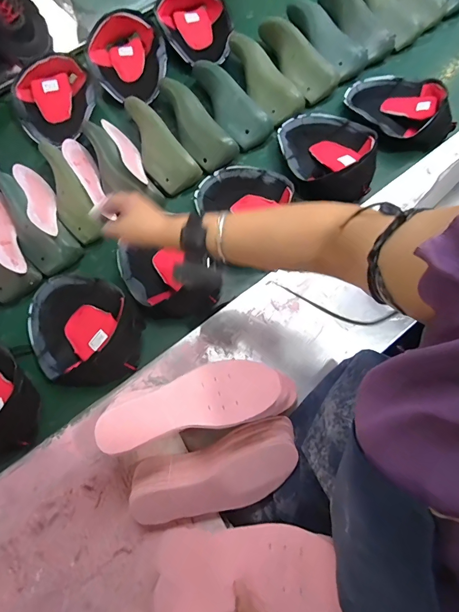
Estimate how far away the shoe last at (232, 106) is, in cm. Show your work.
Edge pixels: (193, 65), (263, 141)
True span: about 23.1 cm
Span in pixels = sqrt((263 - 193)^2 + (141 - 65)^2) = 103 px
Focal length: about 350 px
Depth = focal length * true span / span in pixels = 350 * 23.1 / 103 = 78.5 cm
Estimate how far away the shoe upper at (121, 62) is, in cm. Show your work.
Edge pixels: (123, 10), (123, 103)
True span: about 22.1 cm
Span in pixels = 103 - 10 = 93 px
Depth = focal length * true span / span in pixels = 350 * 22.1 / 93 = 83.2 cm
